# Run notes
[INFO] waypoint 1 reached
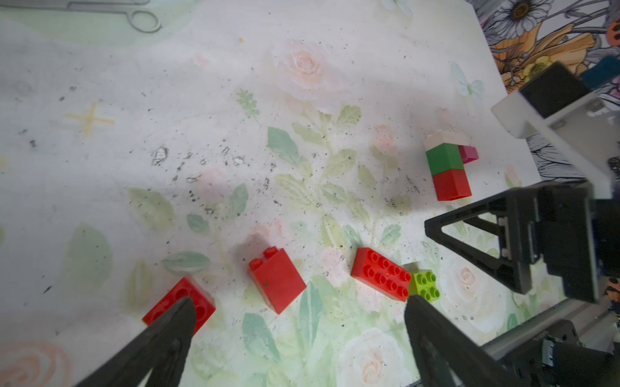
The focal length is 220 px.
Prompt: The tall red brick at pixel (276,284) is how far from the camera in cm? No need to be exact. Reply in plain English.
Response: Along the camera's viewing axis, the tall red brick at pixel (276,284) is 18 centimetres out.

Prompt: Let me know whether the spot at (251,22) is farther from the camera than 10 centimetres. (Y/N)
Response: Y

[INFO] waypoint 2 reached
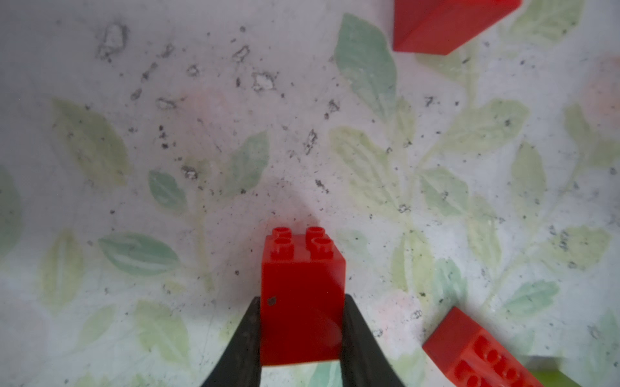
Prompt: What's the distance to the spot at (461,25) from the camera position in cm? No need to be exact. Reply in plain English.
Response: From the lens, the spot at (461,25) is about 10 centimetres away.

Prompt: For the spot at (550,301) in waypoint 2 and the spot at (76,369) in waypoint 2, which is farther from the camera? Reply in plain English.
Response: Checking the spot at (550,301) in waypoint 2 against the spot at (76,369) in waypoint 2, the farther from the camera turns out to be the spot at (550,301) in waypoint 2.

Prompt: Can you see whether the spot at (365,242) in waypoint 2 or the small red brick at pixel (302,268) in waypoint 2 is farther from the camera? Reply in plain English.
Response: Between the spot at (365,242) in waypoint 2 and the small red brick at pixel (302,268) in waypoint 2, the more distant from the lens is the spot at (365,242) in waypoint 2.

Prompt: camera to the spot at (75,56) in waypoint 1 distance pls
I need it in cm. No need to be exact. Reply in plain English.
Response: The spot at (75,56) in waypoint 1 sits 19 centimetres from the camera.

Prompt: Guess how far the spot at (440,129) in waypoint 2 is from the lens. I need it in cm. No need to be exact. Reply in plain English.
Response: The spot at (440,129) in waypoint 2 lies at roughly 12 centimetres from the camera.

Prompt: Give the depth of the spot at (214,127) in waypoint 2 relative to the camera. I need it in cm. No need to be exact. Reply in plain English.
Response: The estimated depth of the spot at (214,127) in waypoint 2 from the camera is 11 centimetres.

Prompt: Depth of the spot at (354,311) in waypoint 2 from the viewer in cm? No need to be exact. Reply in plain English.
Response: The camera is separated from the spot at (354,311) in waypoint 2 by 8 centimetres.

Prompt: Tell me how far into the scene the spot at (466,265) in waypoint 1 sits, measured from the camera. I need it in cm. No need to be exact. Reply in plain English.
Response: In camera coordinates, the spot at (466,265) in waypoint 1 has a depth of 32 centimetres.

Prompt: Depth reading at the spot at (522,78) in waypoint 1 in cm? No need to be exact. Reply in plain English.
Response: The spot at (522,78) in waypoint 1 sits 59 centimetres from the camera.

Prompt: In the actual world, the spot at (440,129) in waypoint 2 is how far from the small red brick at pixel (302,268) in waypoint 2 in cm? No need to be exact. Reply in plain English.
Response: Measured point to point, the spot at (440,129) in waypoint 2 and the small red brick at pixel (302,268) in waypoint 2 are 11 centimetres apart.

